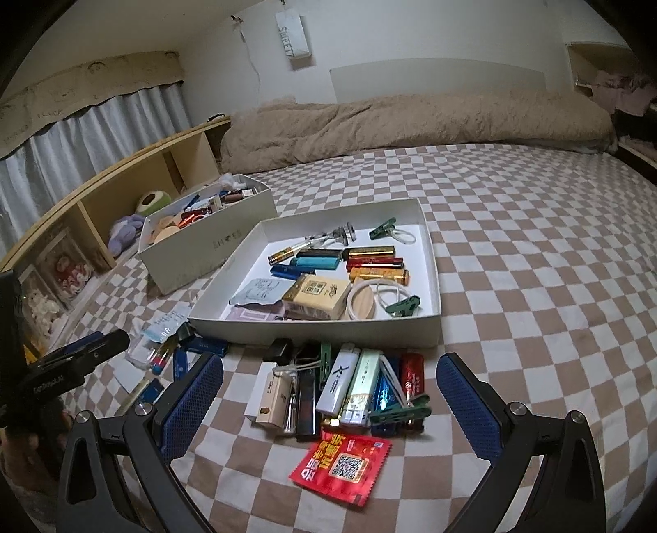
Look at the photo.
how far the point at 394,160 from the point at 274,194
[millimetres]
Estimated: 401 mm.

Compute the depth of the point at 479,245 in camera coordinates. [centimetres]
Looks like 34.0 cm.

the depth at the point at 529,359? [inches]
Around 7.3 in.

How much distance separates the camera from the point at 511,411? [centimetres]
Looks like 6.0 cm.

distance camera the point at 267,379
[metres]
Somewhere near 0.226 m.

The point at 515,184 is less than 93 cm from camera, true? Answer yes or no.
yes

